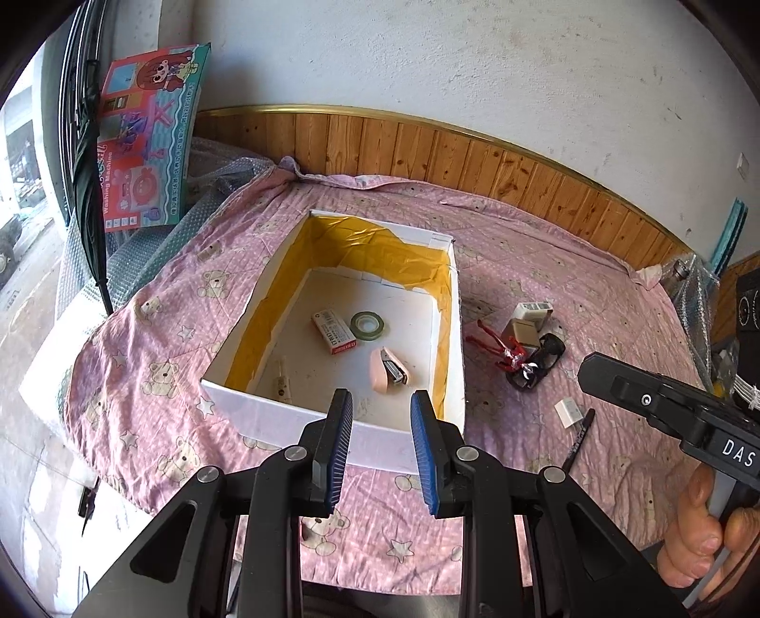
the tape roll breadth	5.0 cm
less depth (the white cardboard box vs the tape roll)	The white cardboard box
